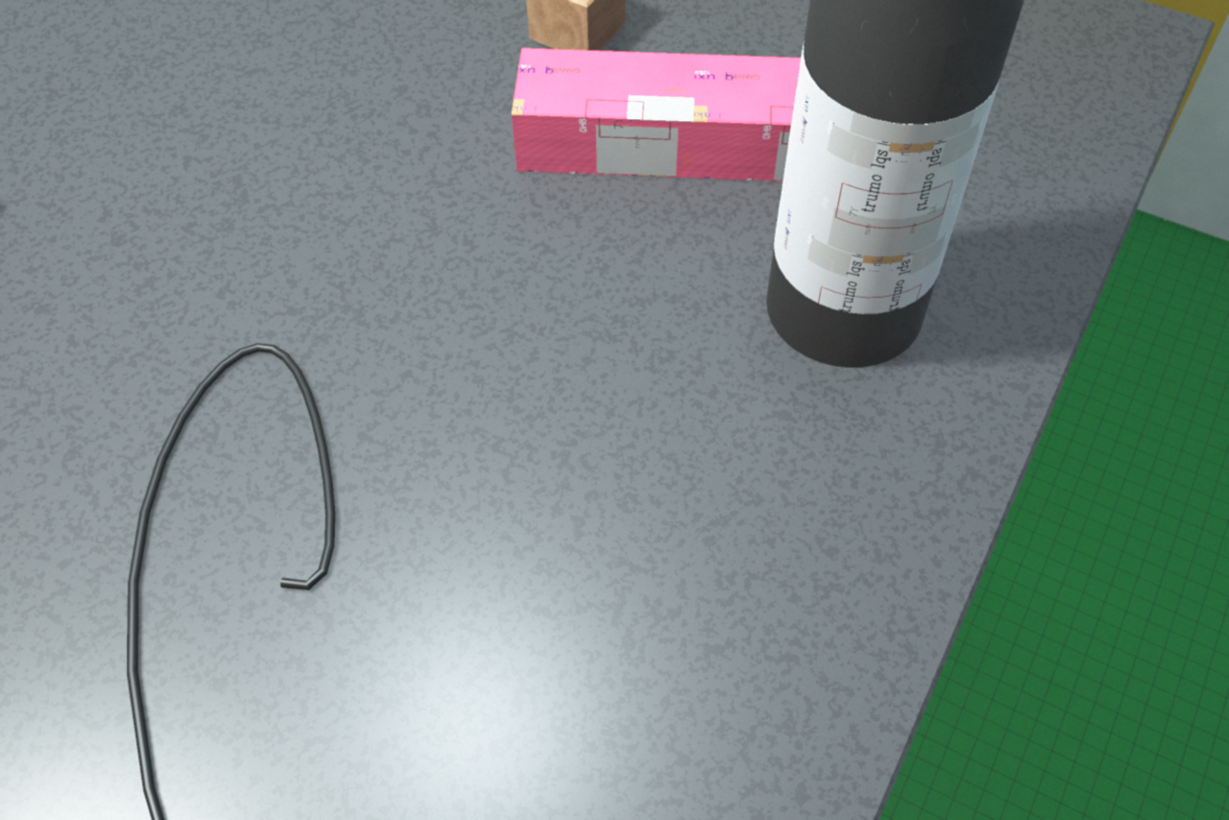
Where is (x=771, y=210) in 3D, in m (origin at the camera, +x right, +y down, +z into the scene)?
(0.081, -0.102, 0.644)

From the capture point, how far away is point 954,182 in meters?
0.500

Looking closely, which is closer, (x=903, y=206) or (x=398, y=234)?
(x=903, y=206)

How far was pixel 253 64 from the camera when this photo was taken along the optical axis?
71.0cm

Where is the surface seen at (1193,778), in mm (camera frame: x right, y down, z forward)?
(646, 410, 1394)

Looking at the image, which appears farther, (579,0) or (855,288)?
(579,0)

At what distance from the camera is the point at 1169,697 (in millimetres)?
1448

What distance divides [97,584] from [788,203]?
0.333 m

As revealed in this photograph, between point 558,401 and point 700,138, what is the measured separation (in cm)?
16.1

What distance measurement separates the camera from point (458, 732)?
1.593ft

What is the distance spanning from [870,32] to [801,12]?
1.034ft

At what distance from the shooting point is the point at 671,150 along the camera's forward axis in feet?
2.103

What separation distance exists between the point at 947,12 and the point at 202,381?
36.1cm

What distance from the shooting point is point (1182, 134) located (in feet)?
5.764

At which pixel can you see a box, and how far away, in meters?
[654,114], 0.626 meters

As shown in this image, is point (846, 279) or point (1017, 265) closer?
point (846, 279)

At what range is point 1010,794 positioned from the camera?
1.385 metres

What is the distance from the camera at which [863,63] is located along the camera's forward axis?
44.8 centimetres
